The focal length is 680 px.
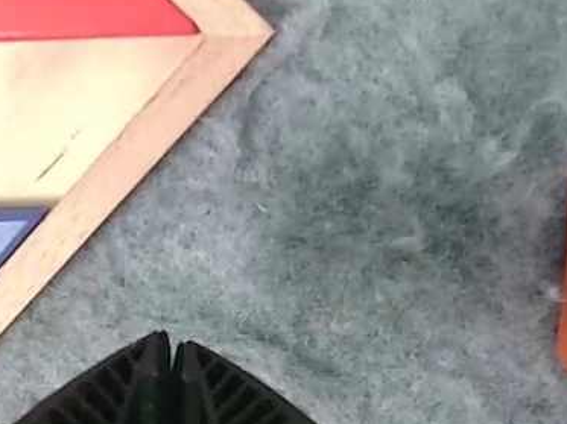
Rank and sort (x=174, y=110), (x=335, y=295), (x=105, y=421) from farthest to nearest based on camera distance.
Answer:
(x=335, y=295), (x=174, y=110), (x=105, y=421)

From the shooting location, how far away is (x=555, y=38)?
0.152m

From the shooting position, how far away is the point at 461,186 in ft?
0.518

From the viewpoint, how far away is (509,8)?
150 mm

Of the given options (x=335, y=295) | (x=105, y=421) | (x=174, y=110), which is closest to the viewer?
(x=105, y=421)

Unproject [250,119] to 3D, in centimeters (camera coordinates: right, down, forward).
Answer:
(-0.7, -2.0, 15.1)

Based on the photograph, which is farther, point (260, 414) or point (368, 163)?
point (368, 163)

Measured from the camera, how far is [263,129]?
0.152 m

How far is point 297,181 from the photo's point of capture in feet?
0.510

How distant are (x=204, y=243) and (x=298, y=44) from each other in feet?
0.160

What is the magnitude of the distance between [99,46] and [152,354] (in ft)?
0.220

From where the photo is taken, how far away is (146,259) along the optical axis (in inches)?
6.22

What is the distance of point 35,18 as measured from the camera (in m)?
0.135

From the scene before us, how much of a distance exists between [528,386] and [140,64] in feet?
0.393

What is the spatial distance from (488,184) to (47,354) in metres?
0.110

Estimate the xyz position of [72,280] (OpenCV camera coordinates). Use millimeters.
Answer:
(-50, 16, 157)

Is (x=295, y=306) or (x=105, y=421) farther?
(x=295, y=306)

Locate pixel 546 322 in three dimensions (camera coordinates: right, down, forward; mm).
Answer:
(62, 27, 168)

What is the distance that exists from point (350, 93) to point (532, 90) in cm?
3.9

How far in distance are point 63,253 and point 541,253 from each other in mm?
109

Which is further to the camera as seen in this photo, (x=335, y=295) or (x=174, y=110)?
(x=335, y=295)

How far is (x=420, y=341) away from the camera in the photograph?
0.548 feet

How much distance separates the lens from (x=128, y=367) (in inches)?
4.61
